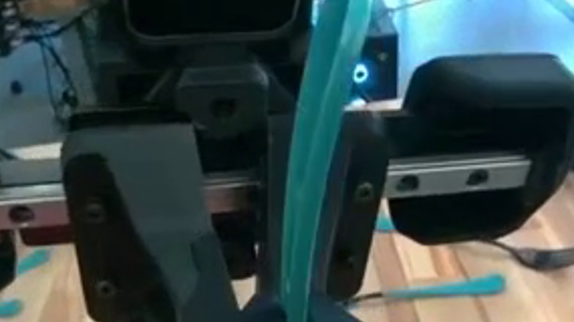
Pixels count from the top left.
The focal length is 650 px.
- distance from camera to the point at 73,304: 0.55 m
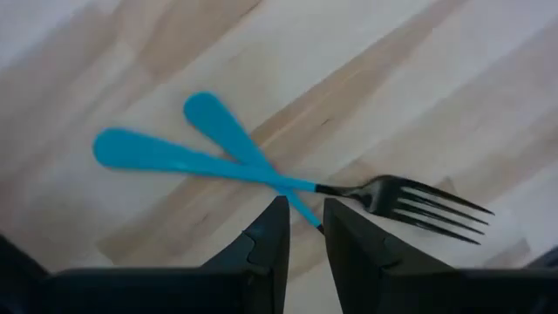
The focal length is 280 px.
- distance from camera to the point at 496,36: 0.15 m
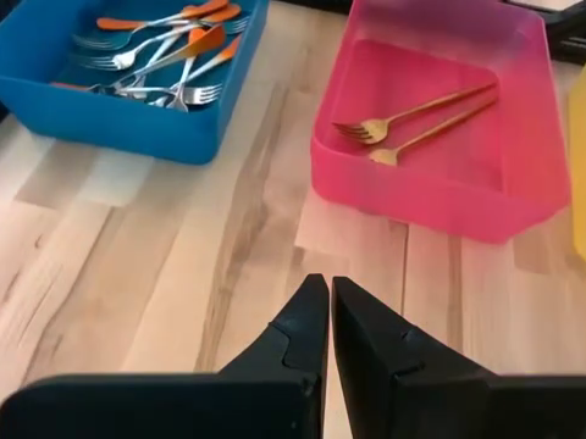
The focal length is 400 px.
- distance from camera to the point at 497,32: 0.42 m
